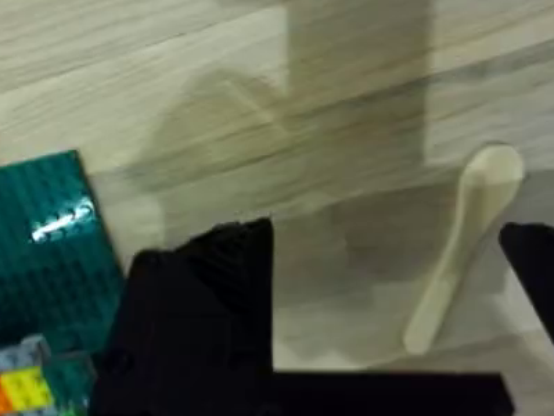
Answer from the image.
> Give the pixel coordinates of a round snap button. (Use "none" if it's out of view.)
none
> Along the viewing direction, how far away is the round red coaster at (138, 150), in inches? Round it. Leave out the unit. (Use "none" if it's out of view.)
none
